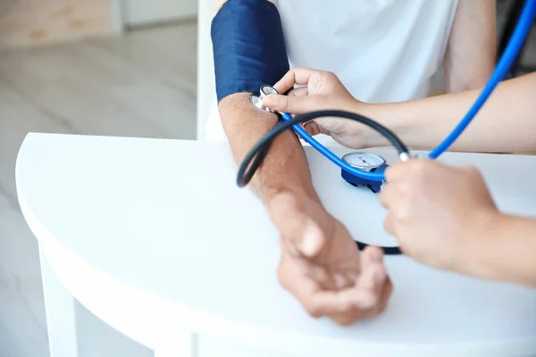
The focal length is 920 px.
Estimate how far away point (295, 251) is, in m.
0.948
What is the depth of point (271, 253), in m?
1.002
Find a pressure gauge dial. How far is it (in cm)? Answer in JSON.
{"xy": [364, 160], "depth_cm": 115.8}
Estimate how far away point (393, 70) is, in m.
1.597
